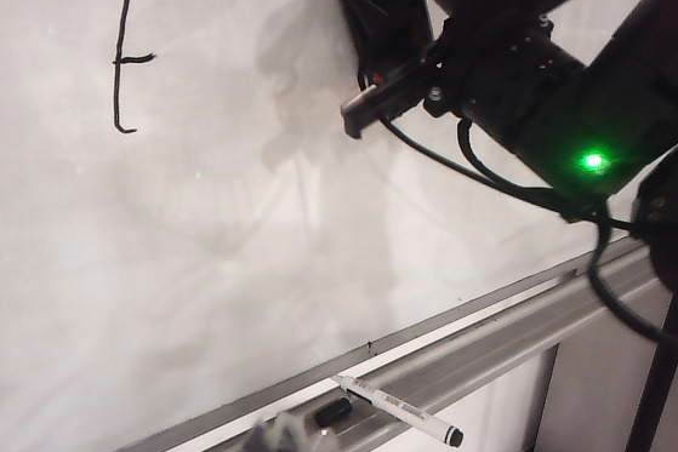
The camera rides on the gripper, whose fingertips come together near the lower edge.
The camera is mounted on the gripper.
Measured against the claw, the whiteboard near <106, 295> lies left.
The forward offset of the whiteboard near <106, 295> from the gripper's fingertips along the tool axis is 21.9 cm.
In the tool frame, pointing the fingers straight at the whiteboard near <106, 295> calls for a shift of 12.9 cm left and 13.1 cm down.
